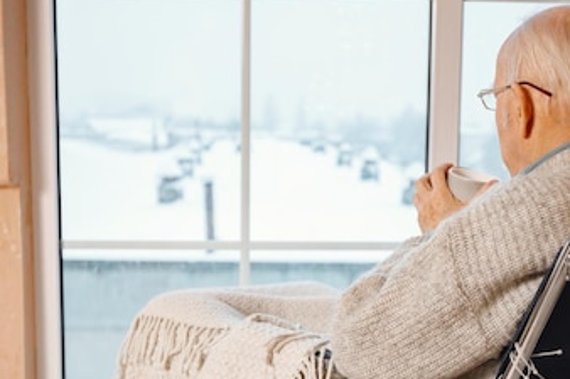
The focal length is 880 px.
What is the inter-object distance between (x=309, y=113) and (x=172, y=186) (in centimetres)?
39

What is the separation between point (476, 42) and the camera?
223cm

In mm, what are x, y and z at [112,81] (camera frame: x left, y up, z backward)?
(426, 265, -2217)

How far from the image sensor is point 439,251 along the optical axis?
116 centimetres

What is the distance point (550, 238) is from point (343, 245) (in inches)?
46.0

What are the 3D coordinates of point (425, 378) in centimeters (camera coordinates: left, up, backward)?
(-19, -26, -119)

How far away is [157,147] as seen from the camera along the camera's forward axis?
223 cm

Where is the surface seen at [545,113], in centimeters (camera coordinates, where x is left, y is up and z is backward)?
(-38, 11, -128)

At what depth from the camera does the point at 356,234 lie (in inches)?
89.8

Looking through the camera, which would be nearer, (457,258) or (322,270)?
(457,258)

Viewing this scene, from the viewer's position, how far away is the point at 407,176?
227cm

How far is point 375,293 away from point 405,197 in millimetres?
1073

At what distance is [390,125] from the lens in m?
2.25

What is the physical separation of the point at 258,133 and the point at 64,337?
719 millimetres

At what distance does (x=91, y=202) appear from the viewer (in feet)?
7.34

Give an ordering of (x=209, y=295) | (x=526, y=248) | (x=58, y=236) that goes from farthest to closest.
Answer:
(x=58, y=236), (x=209, y=295), (x=526, y=248)

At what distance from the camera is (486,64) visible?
7.33 ft

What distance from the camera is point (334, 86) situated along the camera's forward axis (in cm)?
224

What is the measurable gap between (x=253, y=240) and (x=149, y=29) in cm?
58

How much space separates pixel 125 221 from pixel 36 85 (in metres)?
0.39

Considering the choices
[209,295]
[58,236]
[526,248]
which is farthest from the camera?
[58,236]

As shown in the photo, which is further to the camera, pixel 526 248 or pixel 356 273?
pixel 356 273

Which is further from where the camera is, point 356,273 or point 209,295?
point 356,273
